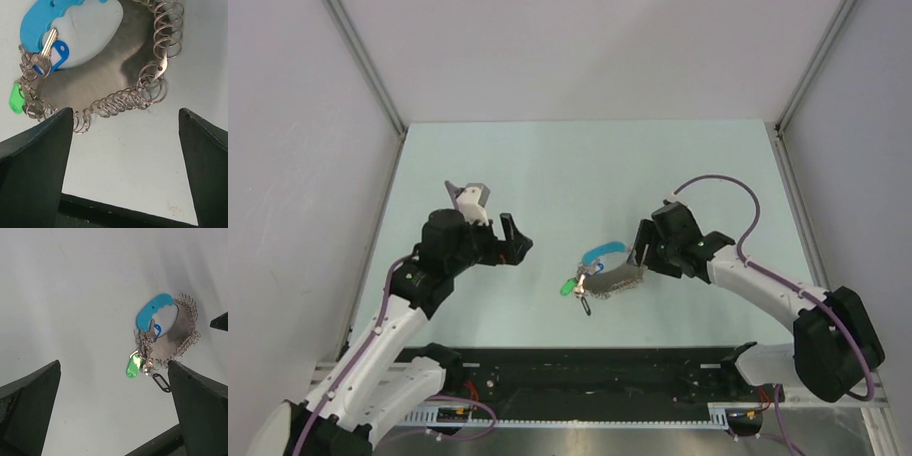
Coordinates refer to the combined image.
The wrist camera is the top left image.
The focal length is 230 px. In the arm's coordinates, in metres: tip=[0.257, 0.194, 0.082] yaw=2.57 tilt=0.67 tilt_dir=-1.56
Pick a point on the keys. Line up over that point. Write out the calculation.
Keys: at (43, 59)
Spot straight below the gripper: (156, 82)
Error right in the image ≈ -0.121 m
Error up in the image ≈ 0.013 m
Image right, in the arm's axes = (cos(yaw), sin(yaw)) = (cos(2.57), sin(2.57)) = (-0.841, 0.541)
Image up, in the arm's axes = (-sin(yaw), cos(yaw)) = (-0.541, -0.841)
Move = error right * image right + error up * image up = -0.121 * (-0.841, 0.541) + 0.013 * (-0.541, -0.841) = (0.095, -0.076) m
Goal = tip + move = (0.257, 0.194) + (0.095, -0.076) = (0.352, 0.118) m
Length of the move = sqrt(0.095^2 + (-0.076)^2) = 0.122 m
Lined up before moving (within 0.02 m)? 0.122 >= 0.02, so no
